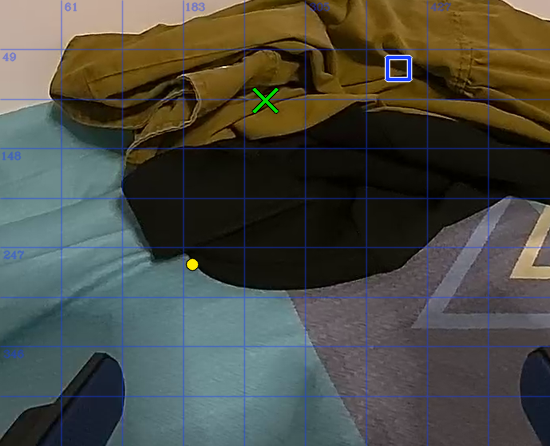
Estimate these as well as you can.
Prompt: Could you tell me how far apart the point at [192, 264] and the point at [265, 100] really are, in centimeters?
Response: 10.6 cm

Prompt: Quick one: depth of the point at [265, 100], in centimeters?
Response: 28.9 cm

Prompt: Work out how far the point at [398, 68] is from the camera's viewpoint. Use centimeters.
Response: 29.0 cm

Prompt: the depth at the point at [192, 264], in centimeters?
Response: 26.9 cm

